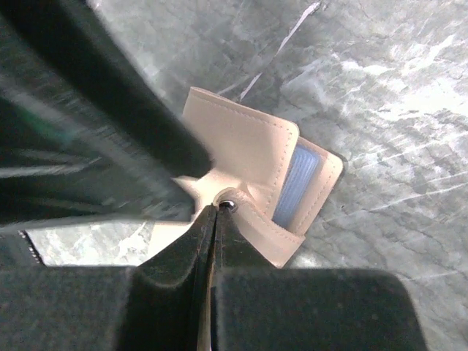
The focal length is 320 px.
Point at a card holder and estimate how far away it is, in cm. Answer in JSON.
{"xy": [275, 173], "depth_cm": 13.8}
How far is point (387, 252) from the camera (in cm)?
14.3
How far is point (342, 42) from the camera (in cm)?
14.0
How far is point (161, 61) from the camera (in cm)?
19.4
